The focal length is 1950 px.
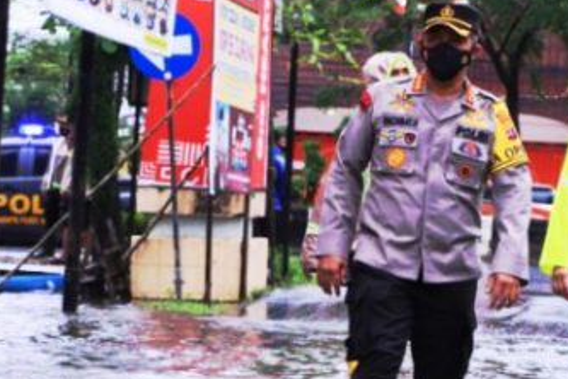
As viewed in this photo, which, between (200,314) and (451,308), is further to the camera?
(200,314)

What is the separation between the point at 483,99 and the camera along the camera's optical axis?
732 cm

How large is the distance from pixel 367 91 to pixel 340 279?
2.35 feet

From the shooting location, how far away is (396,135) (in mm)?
7221

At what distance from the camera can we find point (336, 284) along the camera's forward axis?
23.8 feet

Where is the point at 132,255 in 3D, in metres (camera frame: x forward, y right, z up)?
(17.95, -1.39, -0.60)

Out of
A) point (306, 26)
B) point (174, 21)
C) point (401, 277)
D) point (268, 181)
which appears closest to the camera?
point (401, 277)

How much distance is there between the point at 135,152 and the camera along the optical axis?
1692cm

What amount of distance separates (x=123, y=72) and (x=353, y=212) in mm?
11934

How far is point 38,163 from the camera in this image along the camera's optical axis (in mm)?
27765

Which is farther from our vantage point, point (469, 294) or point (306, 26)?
point (306, 26)

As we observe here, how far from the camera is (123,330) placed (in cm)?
1411

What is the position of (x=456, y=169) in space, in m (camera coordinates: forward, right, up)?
(7.22, 0.64, 0.07)

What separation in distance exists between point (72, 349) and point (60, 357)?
2.18 feet

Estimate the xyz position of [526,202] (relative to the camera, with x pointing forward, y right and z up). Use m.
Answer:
(7.27, 0.90, -0.05)

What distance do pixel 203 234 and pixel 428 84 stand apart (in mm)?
11059

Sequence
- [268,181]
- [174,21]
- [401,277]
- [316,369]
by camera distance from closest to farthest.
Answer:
[401,277] < [316,369] < [174,21] < [268,181]

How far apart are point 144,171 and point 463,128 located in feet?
36.4

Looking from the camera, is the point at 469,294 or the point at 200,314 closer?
the point at 469,294

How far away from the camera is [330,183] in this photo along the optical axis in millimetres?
7346

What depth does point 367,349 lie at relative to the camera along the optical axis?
23.5 feet

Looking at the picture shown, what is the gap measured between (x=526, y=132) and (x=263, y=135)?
3848 centimetres

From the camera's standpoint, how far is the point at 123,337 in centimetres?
1350
